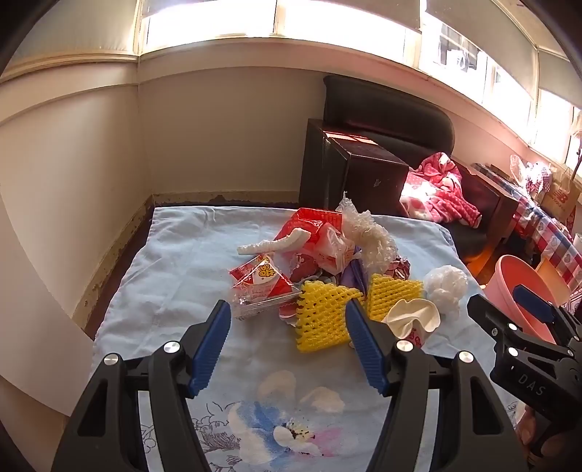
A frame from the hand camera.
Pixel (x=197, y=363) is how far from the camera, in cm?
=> 6.9
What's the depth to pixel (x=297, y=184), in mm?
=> 1332
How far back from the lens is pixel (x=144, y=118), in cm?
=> 90.9
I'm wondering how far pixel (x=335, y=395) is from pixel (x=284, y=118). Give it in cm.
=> 120.2
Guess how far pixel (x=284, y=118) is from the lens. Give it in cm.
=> 104.9
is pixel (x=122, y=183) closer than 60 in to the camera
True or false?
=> True.
